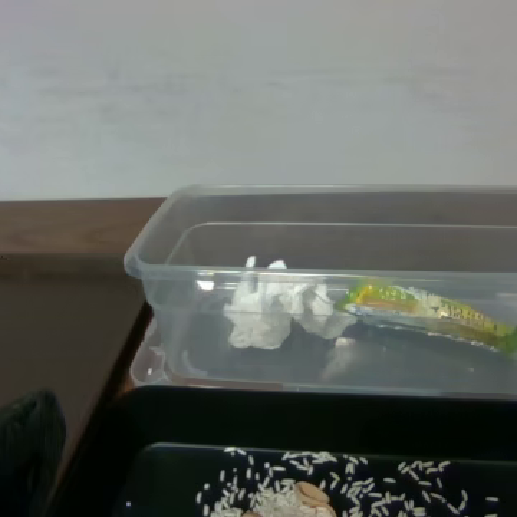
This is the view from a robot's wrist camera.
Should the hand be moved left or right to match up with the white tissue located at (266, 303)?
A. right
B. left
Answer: B.
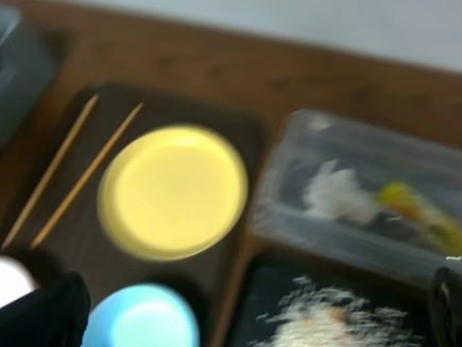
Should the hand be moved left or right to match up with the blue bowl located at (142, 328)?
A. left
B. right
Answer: A.
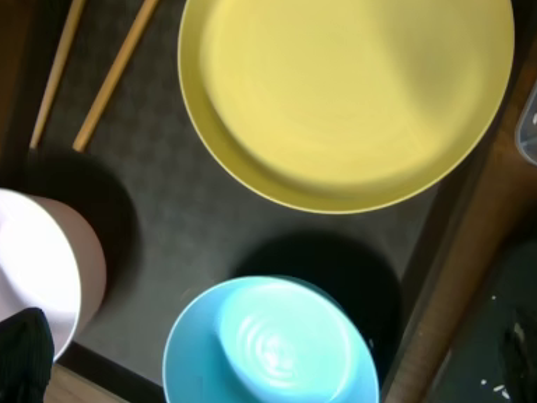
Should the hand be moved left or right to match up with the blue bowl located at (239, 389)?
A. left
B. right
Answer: A.
